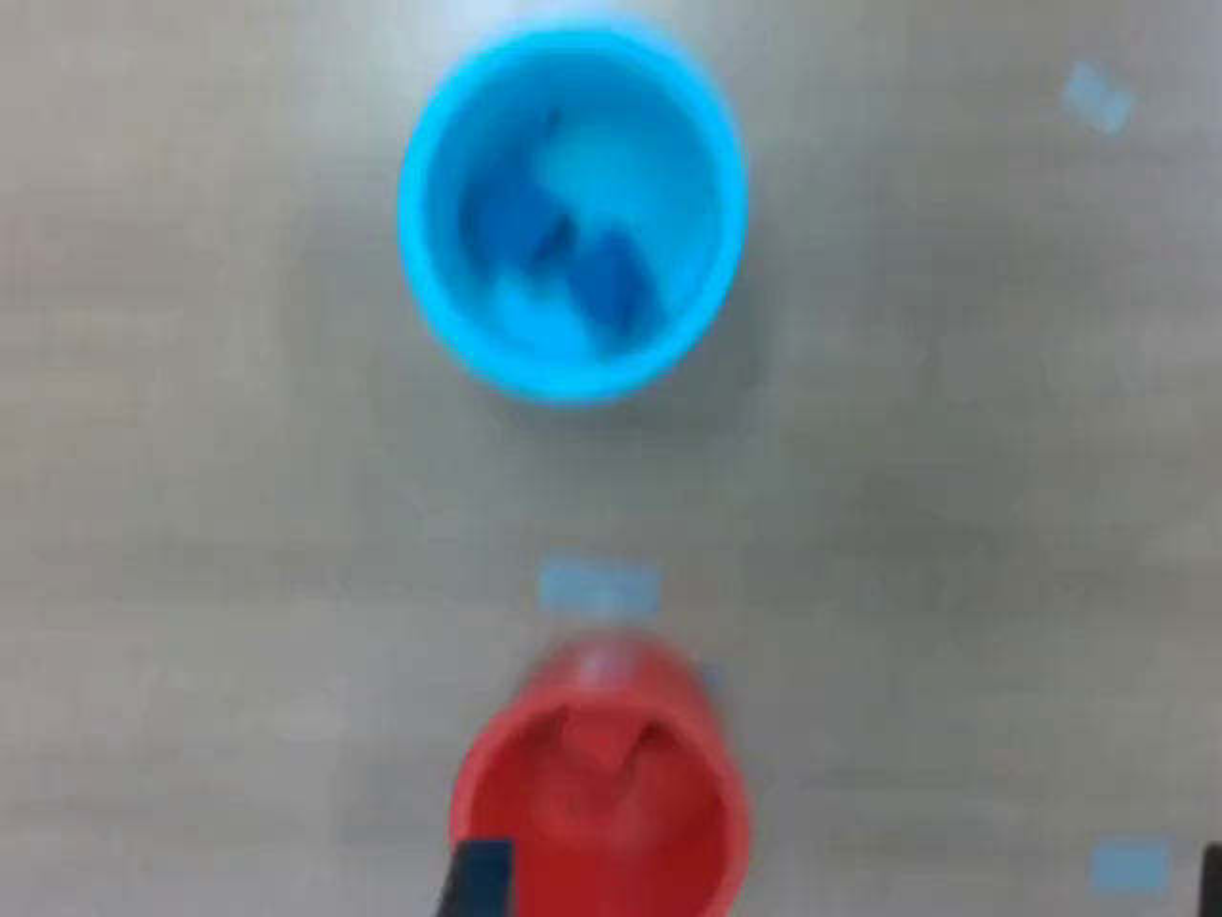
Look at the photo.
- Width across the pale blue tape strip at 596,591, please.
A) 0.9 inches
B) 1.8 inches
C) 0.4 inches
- A
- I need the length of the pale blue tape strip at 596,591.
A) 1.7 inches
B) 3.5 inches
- A
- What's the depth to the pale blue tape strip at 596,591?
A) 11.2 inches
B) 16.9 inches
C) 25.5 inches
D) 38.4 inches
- B
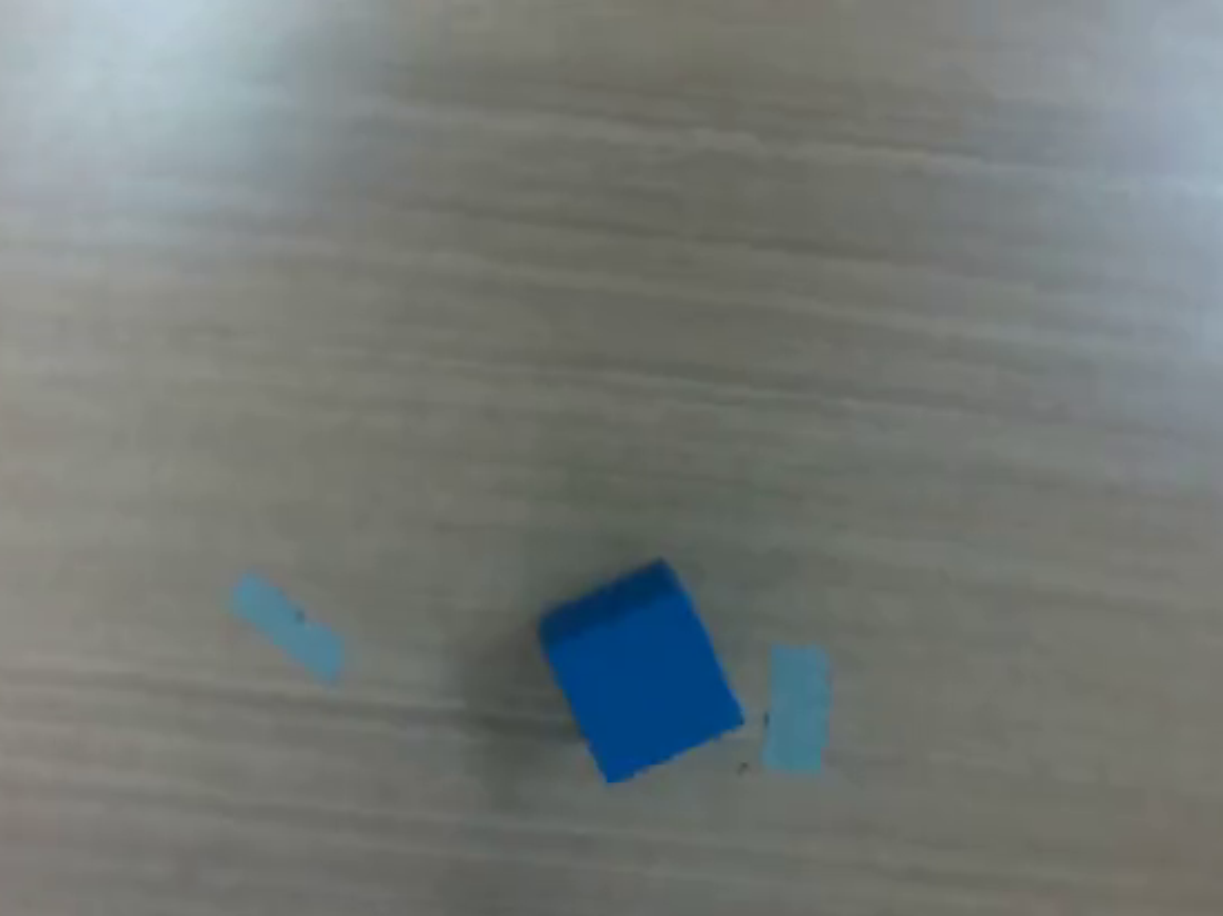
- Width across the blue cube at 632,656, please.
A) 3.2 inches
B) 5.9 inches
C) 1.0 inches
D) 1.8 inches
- C
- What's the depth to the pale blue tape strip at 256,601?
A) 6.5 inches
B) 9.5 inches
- B
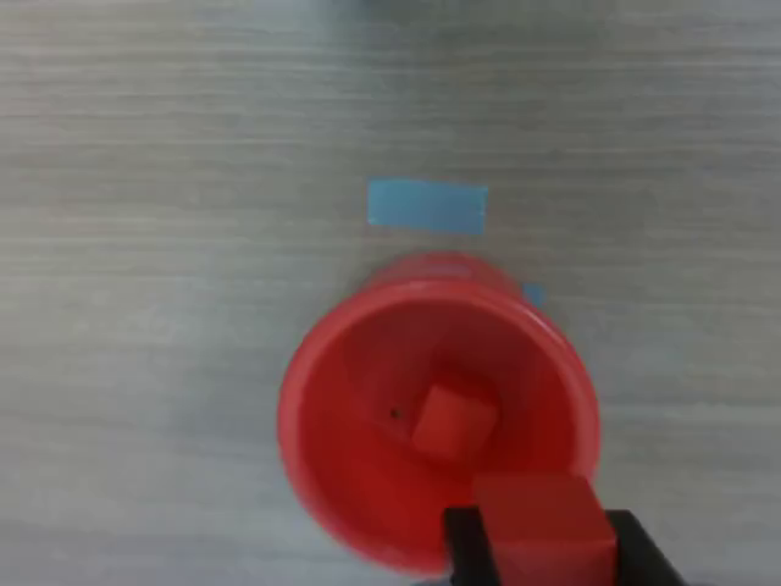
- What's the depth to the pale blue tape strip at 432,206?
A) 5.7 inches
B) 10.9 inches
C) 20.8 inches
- B
